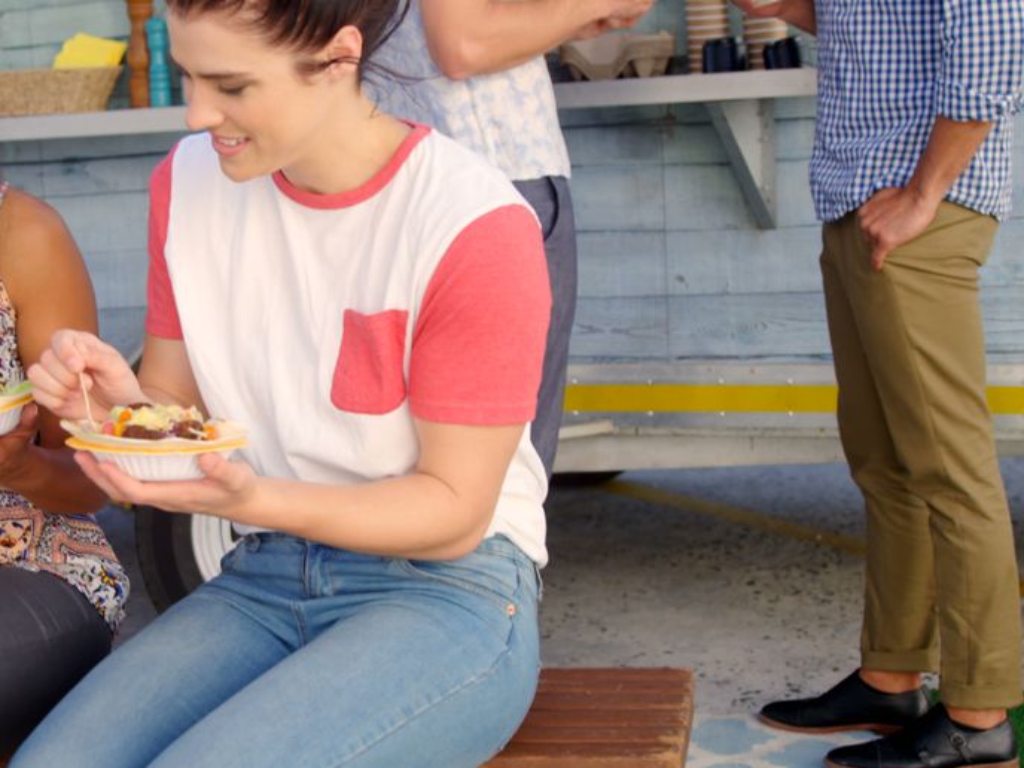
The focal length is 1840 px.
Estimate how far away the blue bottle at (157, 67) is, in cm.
468.4
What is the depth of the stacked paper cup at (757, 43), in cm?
428.5
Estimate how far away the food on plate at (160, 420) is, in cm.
219.7
